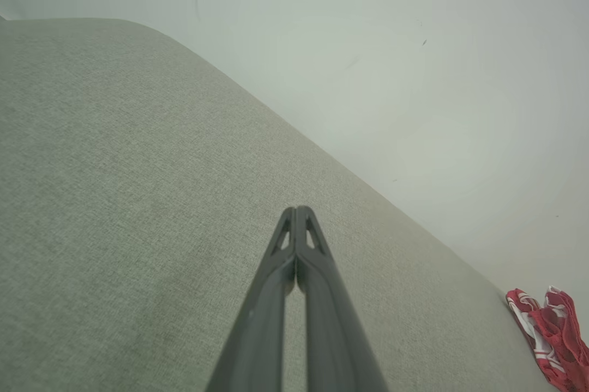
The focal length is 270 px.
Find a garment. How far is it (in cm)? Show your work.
Pixel: (557, 340)
Edges: (534, 353), (579, 330)
Size in the image = sqrt((579 - 534)**2 + (353 - 330)**2) = 51 px
Physical size ~ 8.5 cm
Distance = focal length * physical size / size in the image = 270 * 8.5 / 51 = 45.0 cm
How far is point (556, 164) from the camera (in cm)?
60.0
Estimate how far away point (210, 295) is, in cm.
18.2
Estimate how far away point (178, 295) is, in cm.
17.1
